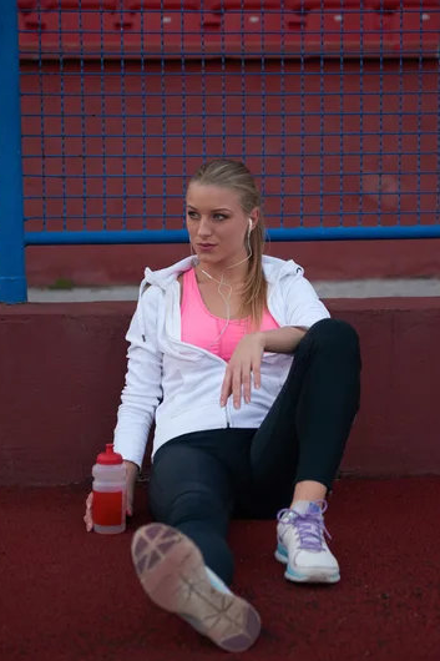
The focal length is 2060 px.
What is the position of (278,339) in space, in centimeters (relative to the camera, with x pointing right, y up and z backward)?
(17, -3, -596)

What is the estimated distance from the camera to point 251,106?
13.0m

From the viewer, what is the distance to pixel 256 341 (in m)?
5.81

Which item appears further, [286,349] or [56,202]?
[56,202]

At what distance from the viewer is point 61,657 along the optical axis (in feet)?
15.3

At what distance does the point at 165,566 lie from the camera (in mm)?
4549

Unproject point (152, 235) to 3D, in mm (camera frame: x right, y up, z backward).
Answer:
(-257, 365, -7892)

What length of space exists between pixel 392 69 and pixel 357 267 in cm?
133

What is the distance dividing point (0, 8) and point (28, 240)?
2.89ft

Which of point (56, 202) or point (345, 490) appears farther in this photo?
point (56, 202)

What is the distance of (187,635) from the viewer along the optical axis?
487cm

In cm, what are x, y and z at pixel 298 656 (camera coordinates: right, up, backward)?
(18, -74, -466)

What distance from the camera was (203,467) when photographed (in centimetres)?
594

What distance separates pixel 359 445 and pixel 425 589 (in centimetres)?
225

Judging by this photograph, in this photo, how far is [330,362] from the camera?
5.71 m

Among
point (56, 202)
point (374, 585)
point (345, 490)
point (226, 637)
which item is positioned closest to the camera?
point (226, 637)

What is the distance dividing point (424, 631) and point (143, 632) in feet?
2.21

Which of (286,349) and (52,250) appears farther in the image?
(52,250)

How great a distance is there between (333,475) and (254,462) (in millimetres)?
385

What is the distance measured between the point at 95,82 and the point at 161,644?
830cm

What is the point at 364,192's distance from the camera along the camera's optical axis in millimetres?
7901

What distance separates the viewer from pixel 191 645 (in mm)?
4763

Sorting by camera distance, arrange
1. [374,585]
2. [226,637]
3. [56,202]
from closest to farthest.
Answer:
[226,637]
[374,585]
[56,202]
